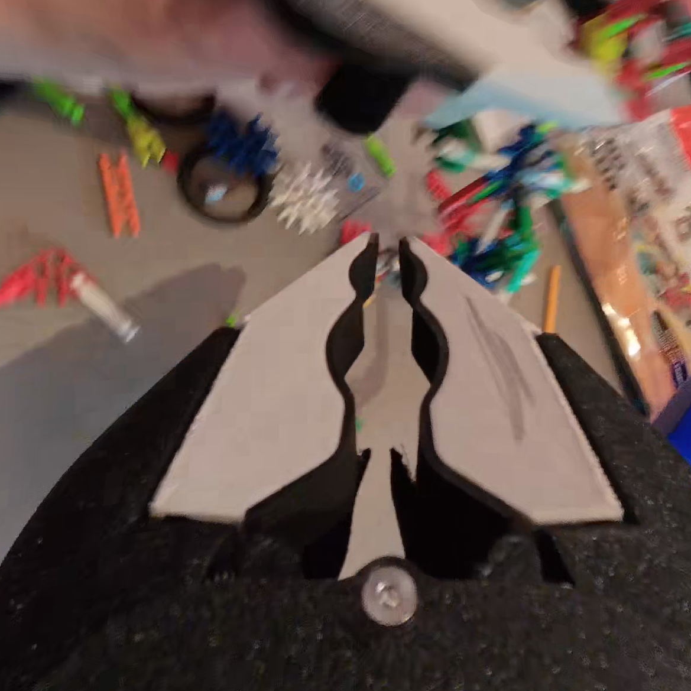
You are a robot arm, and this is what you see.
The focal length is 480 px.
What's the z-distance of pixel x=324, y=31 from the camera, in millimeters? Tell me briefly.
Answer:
The z-distance from the camera to pixel x=324, y=31 is 114 mm.
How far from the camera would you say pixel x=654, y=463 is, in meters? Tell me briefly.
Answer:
The z-distance from the camera to pixel x=654, y=463 is 0.068 m.
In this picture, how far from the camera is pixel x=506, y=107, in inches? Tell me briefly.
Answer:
Pixel x=506, y=107 appears at a camera distance of 5.6 in.
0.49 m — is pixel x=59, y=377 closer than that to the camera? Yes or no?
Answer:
Yes.
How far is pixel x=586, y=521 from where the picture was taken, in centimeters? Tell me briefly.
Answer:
From the viewpoint of this photo, pixel x=586, y=521 is 6.3 cm away.
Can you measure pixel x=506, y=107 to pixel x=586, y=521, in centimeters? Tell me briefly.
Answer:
The estimated distance from pixel x=586, y=521 to pixel x=506, y=107 is 12.9 cm.
